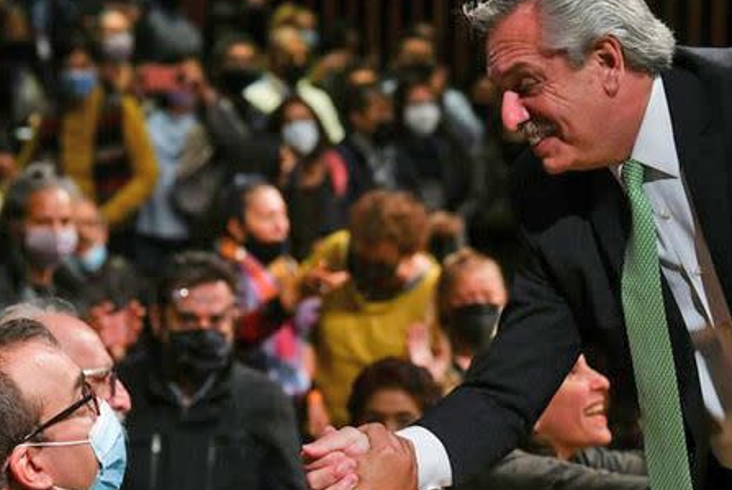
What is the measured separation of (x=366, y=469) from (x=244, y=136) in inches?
227

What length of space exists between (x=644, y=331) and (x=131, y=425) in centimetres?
231

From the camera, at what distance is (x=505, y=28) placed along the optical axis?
2.81 meters

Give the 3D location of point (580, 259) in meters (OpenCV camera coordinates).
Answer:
(0.30, 0.02, 2.94)

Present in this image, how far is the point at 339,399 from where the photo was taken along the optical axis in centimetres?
599

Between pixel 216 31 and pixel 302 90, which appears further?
pixel 216 31

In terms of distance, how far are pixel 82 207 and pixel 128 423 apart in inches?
70.7

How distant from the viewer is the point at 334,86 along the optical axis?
9.81 metres

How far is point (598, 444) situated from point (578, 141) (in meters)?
1.40

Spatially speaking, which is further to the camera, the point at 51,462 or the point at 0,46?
the point at 0,46

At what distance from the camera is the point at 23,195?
6.06m

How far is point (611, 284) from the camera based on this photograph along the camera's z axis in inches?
116

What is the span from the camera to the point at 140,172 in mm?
8384

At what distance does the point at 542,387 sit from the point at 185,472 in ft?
6.53

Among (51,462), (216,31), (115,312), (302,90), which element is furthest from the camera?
(216,31)

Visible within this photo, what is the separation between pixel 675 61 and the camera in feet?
9.28

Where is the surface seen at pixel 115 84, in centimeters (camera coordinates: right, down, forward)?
(-102, -65, 875)

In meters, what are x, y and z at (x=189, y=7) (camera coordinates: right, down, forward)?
(-1.08, -1.46, 13.16)

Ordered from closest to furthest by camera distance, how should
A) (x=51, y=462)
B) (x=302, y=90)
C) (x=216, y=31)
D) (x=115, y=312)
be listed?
(x=51, y=462) → (x=115, y=312) → (x=302, y=90) → (x=216, y=31)

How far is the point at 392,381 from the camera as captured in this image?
4424 mm

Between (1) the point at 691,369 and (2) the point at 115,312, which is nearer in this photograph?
(1) the point at 691,369

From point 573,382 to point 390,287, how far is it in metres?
2.44

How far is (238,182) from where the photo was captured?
6.84m
